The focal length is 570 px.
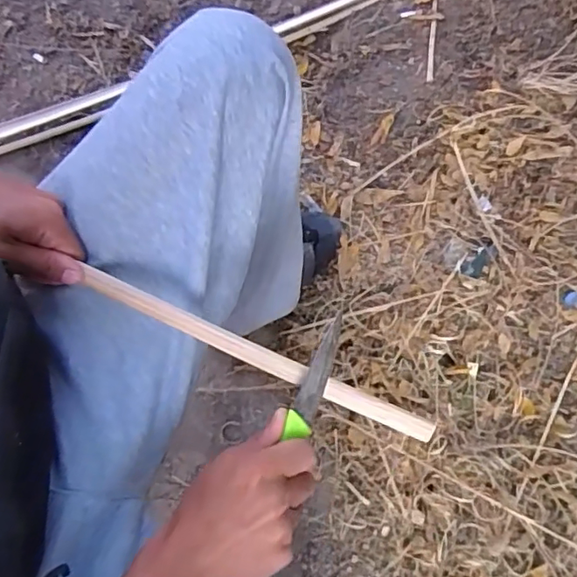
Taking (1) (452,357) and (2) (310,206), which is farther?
(2) (310,206)

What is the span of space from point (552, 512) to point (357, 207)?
493 millimetres

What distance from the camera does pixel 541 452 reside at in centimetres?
74.3

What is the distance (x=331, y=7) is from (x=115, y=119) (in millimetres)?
689

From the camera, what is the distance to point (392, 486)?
0.746 m

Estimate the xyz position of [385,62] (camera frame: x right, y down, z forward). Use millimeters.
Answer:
(162, -378, 946)

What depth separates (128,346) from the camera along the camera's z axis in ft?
1.532

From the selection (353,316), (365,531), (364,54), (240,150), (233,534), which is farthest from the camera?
(364,54)

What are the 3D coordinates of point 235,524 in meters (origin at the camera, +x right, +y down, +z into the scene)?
(-0.036, 0.160, 0.384)

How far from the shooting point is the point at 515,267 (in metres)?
0.808

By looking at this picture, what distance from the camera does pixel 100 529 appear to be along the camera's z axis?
43.5cm

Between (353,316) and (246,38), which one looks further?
(353,316)

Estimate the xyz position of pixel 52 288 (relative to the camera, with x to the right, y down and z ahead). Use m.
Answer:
(-0.191, 0.000, 0.456)

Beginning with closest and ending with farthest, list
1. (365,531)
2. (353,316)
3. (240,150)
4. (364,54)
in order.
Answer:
(240,150) < (365,531) < (353,316) < (364,54)

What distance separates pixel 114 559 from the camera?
0.436m

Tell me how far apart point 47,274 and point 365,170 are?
0.579 meters

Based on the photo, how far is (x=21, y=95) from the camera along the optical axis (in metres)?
0.975

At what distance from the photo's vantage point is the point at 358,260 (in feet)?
2.783

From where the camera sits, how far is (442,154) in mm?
866

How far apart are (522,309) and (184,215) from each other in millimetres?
546

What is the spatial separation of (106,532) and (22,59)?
876 millimetres

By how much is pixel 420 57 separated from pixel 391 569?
777 mm

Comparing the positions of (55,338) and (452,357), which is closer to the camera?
(55,338)
